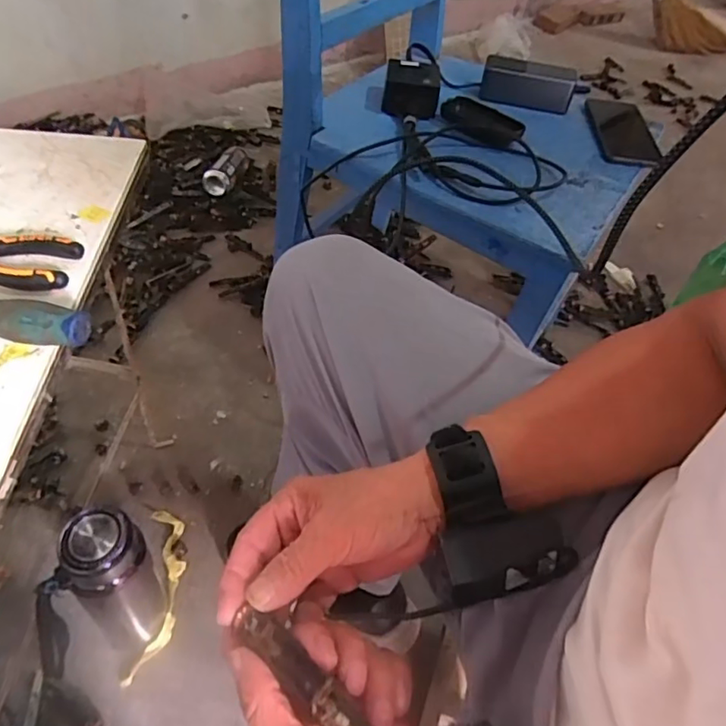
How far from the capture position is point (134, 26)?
3.808 feet

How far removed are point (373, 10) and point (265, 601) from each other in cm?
61.7

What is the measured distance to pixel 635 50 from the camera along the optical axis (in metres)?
1.406

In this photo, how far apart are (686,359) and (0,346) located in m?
0.458

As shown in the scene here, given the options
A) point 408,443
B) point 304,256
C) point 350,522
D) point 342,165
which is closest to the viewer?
point 350,522

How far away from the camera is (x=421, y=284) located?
17.88 inches

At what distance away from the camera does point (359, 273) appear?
1.464 feet

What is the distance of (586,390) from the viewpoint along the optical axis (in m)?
0.362

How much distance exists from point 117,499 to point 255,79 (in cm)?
100.2

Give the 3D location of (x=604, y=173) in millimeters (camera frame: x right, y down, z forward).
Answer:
(282, -224, 647)

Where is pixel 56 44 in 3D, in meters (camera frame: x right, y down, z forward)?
(-0.648, -0.674, 1.111)

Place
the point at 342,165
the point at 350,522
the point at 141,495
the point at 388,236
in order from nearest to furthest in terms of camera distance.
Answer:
1. the point at 350,522
2. the point at 342,165
3. the point at 141,495
4. the point at 388,236

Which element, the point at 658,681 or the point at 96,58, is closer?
the point at 658,681

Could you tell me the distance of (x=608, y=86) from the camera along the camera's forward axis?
138.5 cm

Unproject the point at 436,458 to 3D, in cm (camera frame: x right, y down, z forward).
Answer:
(4.3, 5.5, 34.7)

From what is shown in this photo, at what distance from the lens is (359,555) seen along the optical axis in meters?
0.329

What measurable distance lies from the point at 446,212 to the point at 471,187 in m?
0.040

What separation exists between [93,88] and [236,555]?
123.3 centimetres

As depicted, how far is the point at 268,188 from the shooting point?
1166 mm

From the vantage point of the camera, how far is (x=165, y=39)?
1.209m

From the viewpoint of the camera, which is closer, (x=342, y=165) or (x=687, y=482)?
(x=687, y=482)

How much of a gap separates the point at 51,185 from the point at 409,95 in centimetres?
40.9

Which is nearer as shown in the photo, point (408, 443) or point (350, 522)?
point (350, 522)
